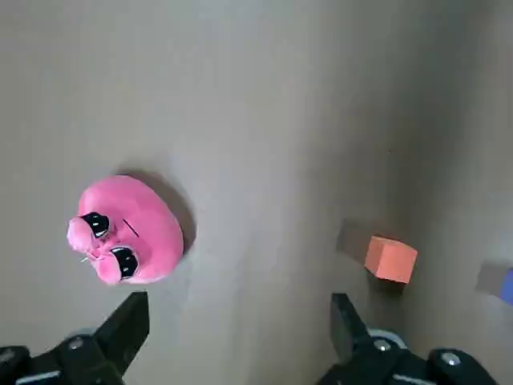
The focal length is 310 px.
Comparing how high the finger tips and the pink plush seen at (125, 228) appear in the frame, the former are lower.
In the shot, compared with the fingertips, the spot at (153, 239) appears higher.
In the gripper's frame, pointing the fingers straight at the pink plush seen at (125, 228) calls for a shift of 0.193 m left and 0.035 m down.
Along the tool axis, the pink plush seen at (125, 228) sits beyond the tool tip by 0.298 m.
